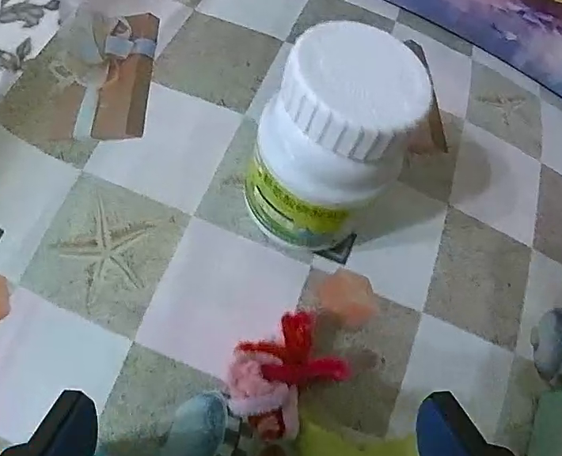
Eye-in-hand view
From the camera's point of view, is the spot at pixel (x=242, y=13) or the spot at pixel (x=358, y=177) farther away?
spot at pixel (x=242, y=13)

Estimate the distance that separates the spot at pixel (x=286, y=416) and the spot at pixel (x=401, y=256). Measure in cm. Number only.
10.6

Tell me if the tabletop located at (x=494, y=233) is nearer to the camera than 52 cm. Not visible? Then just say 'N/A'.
yes

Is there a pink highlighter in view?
no

